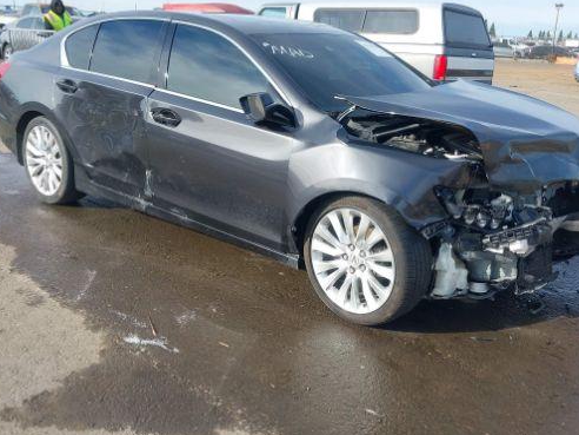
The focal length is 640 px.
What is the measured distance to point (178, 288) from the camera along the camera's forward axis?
4.14 m

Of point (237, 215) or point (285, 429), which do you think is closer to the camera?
point (285, 429)

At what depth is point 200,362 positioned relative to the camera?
3291mm

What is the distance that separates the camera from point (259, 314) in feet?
12.5

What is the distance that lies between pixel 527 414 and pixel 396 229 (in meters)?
1.09

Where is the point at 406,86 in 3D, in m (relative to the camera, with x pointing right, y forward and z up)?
(0.85, 4.60, 0.95)

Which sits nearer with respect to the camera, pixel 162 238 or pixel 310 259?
pixel 310 259

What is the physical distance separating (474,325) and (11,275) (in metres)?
2.94

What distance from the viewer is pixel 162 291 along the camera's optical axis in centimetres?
409

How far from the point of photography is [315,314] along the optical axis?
12.6ft

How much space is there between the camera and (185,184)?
432 centimetres

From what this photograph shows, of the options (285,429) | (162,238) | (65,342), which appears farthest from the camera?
(162,238)

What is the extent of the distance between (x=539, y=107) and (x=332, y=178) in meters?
1.79

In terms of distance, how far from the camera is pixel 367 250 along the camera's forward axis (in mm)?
3557

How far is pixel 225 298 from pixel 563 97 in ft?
54.2

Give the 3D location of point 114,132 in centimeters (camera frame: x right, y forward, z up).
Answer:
(-127, 474, 62)

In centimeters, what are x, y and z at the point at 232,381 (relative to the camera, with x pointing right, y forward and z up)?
(-27, 313, -79)

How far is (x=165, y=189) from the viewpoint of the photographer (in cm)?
447

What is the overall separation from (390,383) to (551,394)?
31.0 inches

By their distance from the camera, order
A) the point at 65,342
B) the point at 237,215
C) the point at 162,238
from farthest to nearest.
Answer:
the point at 162,238 > the point at 237,215 > the point at 65,342

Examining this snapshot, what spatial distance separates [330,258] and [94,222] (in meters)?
2.39

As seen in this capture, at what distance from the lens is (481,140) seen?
328cm

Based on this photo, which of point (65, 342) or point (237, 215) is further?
point (237, 215)
